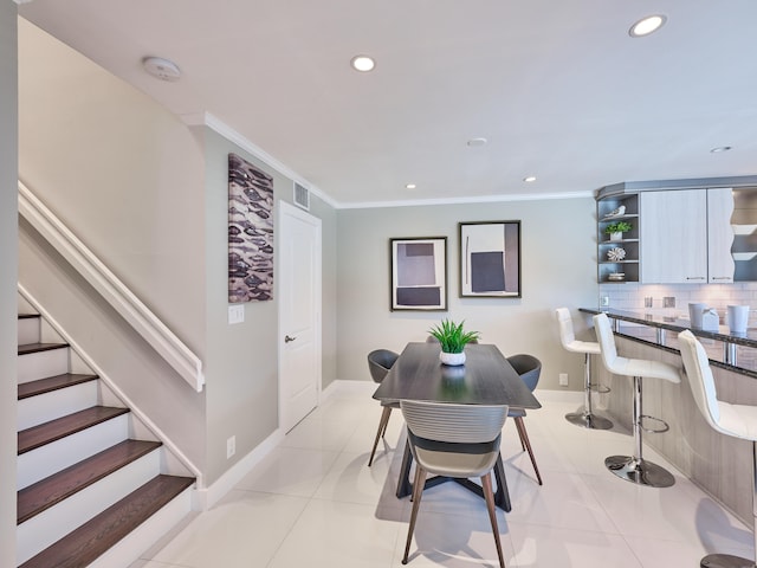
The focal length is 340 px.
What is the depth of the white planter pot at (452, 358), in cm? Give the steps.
Edges: (439, 358), (465, 359)
Physical span ≈ 19.5 cm
Apparent span = sqrt((465 - 439)^2 + (359 - 358)^2) = 26 px
Depth = focal length * physical span / apparent span = 340 * 19.5 / 26 = 255.0 cm
